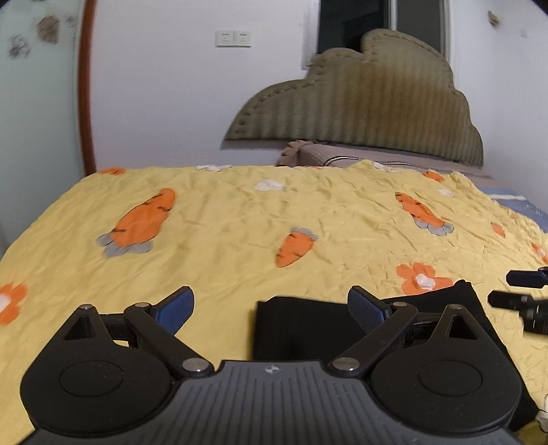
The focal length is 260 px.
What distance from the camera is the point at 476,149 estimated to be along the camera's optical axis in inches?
60.50

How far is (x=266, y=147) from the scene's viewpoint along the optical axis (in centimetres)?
127.1

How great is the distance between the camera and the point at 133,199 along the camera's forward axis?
0.457m

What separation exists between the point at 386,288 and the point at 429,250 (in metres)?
0.155

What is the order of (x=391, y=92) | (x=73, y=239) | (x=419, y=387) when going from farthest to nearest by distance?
(x=391, y=92)
(x=73, y=239)
(x=419, y=387)

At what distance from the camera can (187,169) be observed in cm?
63.7

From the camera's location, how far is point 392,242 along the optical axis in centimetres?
39.6

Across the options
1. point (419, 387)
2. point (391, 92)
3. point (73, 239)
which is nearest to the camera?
point (419, 387)

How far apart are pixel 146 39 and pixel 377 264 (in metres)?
1.318

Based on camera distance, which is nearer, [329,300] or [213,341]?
[213,341]

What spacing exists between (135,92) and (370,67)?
121.7cm

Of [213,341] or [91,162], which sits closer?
[213,341]

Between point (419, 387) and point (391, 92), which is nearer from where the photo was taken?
point (419, 387)

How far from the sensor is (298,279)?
0.312 metres

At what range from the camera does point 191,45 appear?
3.091 feet

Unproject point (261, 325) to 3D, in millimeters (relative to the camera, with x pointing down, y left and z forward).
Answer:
(91, 9, 228)

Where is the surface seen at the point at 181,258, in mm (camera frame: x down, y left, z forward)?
(39, 117, 319)

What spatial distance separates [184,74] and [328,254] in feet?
3.658

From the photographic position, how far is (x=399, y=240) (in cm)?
40.5

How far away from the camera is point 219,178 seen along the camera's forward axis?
23.36 inches

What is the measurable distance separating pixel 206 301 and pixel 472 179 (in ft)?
5.031

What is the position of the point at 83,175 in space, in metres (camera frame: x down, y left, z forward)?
(-0.276, 0.979, 1.057)

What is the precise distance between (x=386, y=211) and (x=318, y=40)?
1.115 metres
